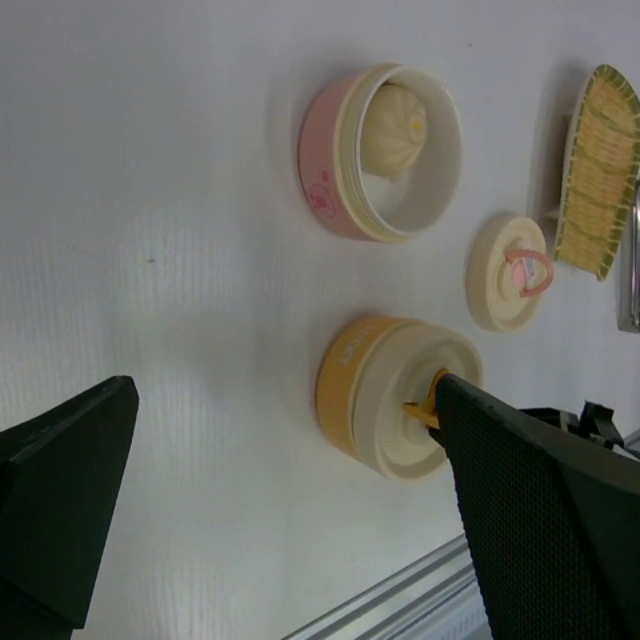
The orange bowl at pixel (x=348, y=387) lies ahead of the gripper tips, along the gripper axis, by 12 centimetres.
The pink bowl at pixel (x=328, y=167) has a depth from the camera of 32 centimetres.
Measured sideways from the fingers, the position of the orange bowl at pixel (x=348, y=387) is 5 centimetres right.
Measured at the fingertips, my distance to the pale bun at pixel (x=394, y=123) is 25 centimetres.
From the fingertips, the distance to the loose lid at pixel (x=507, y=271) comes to 42 centimetres.
